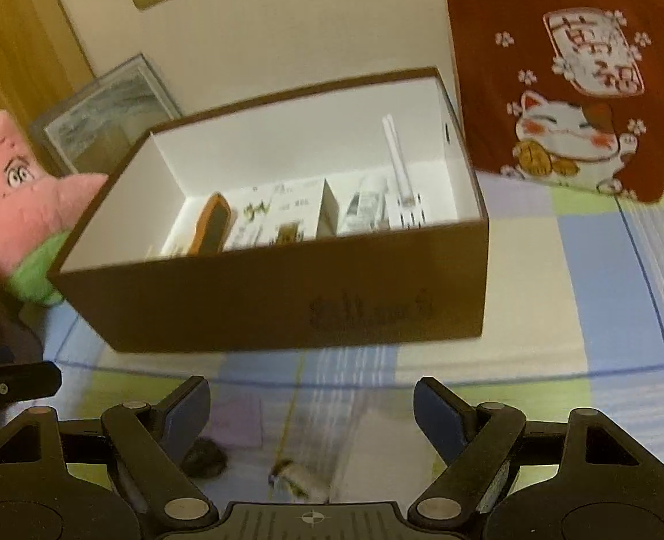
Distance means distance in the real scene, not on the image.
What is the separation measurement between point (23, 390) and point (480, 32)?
0.43 m

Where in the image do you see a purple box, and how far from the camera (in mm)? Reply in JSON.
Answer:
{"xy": [236, 422], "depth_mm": 295}

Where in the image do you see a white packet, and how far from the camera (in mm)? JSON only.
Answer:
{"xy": [383, 453], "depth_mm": 268}

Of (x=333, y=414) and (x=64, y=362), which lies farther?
(x=64, y=362)

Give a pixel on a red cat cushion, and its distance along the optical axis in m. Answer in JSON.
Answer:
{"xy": [573, 85], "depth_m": 0.318}

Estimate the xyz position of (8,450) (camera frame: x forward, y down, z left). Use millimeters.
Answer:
(61, 35, 63)

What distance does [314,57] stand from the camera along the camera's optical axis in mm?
580

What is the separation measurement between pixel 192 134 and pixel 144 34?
0.28 metres

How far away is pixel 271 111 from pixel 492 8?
0.25m

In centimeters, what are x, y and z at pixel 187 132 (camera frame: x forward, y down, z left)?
(46.4, -16.2, 16.7)

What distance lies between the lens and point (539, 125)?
36.5cm

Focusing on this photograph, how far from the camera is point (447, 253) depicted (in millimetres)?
245

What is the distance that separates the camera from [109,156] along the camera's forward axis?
575 mm

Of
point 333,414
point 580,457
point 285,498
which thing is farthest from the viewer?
point 333,414

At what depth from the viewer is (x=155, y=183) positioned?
1.555 feet

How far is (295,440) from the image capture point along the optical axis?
0.29 meters

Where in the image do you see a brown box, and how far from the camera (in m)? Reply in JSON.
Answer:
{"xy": [268, 298], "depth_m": 0.289}

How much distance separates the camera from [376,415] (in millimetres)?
288

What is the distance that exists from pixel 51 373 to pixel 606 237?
43.8 cm

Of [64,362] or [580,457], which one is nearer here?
[580,457]

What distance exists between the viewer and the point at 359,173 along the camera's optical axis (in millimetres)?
488
